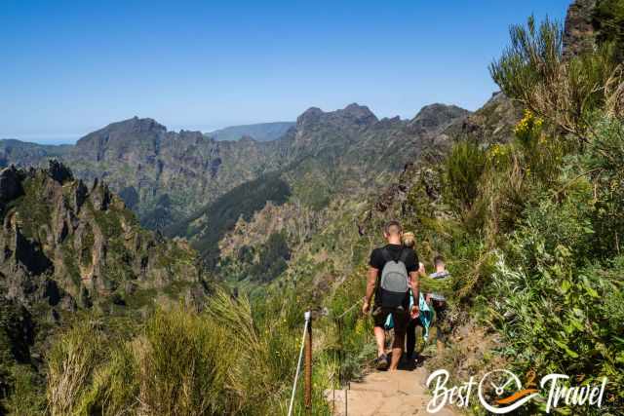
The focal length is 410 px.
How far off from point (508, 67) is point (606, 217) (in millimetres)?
2451

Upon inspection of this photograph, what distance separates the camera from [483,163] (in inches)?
317

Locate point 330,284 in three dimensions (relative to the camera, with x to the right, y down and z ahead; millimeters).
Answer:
(1947, 8313, 44344)

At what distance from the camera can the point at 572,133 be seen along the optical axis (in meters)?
5.22

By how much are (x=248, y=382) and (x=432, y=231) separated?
699cm

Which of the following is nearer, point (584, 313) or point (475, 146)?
point (584, 313)

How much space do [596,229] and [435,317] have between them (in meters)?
4.34

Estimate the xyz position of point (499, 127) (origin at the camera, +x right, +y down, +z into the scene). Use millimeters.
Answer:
(23554, -10156, 51562)

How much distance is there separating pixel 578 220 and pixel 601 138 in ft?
3.24

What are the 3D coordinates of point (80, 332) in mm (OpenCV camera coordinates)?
(-2367, 1275, 4199)

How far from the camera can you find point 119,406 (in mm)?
4031

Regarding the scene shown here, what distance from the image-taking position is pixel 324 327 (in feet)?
28.7

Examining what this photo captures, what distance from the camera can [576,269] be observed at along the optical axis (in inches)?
142

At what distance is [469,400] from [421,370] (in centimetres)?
205

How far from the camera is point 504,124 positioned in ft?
164

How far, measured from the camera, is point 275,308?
579 cm

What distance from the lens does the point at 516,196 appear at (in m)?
6.81

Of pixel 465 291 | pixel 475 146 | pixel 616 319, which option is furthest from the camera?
pixel 475 146

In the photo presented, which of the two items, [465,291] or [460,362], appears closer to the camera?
[460,362]

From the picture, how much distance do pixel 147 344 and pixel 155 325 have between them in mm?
397

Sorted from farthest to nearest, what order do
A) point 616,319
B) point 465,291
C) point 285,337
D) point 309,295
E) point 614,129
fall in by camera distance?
point 309,295 → point 465,291 → point 285,337 → point 614,129 → point 616,319

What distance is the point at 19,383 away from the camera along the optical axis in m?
4.16
